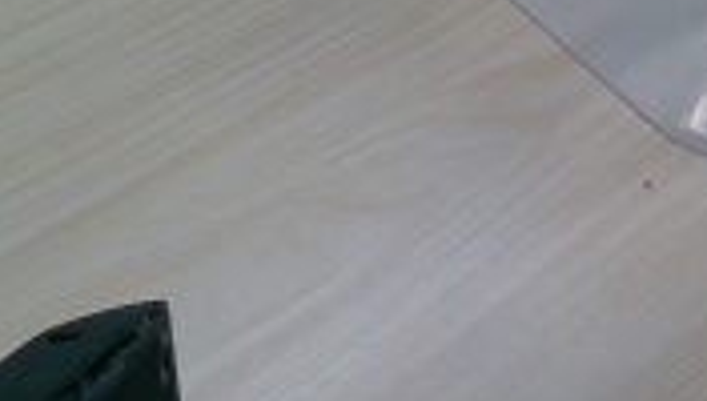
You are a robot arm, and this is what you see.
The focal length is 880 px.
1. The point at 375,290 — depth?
I'd say 21.2 centimeters.
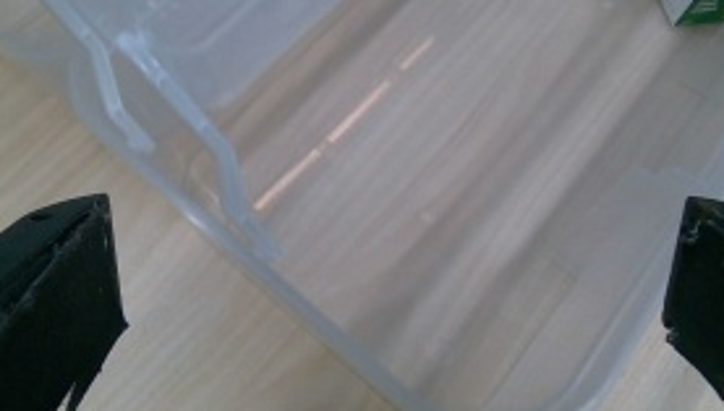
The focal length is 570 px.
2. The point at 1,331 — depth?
I'd say 6.2 centimeters.
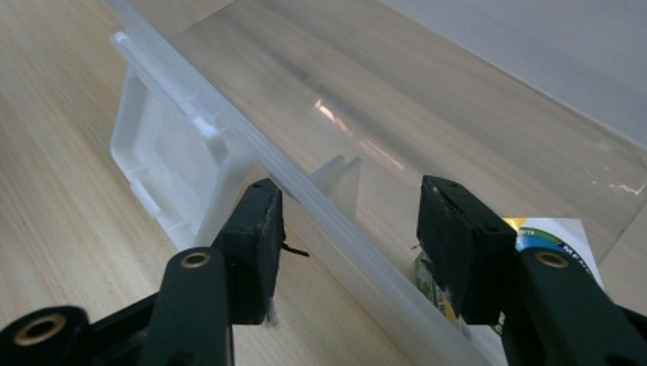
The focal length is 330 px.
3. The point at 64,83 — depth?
I'd say 24.2 centimeters.
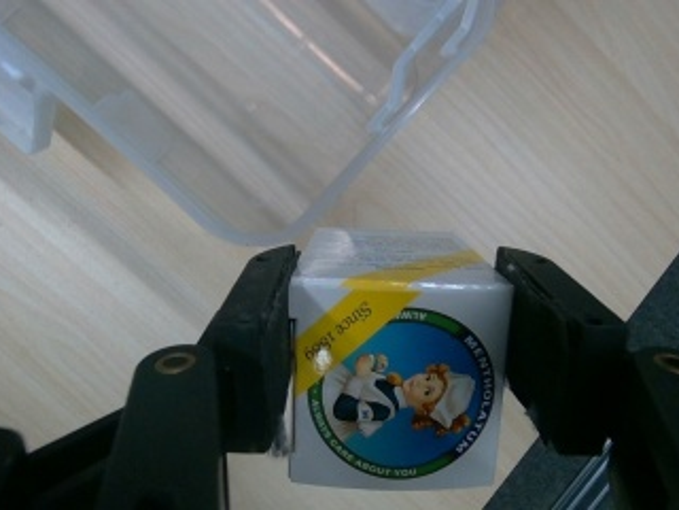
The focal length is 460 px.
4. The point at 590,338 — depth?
I'd say 6.7 centimeters.
